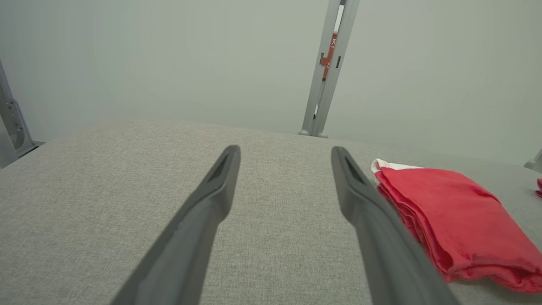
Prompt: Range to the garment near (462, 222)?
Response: 9.0 in

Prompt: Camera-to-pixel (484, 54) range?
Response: 26.3 in

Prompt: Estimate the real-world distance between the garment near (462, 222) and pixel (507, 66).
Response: 32.5 in

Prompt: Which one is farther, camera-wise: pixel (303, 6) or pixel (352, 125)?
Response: pixel (352, 125)

